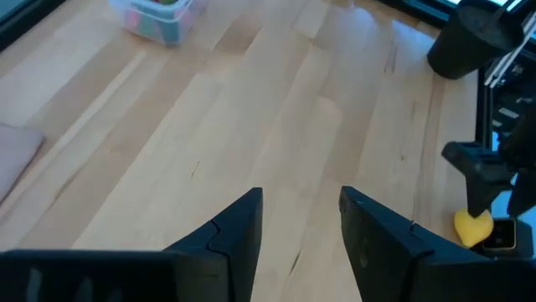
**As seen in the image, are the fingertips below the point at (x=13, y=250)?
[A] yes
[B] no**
[B]

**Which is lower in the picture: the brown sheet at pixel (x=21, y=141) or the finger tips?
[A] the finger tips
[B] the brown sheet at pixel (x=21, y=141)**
[A]

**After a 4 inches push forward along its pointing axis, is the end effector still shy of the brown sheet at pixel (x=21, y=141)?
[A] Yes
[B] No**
[A]

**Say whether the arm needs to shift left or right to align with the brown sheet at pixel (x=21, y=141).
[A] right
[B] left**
[B]

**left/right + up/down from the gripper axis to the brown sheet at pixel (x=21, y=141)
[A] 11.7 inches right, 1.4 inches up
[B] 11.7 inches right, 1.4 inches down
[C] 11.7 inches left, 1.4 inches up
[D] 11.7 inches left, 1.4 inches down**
[D]

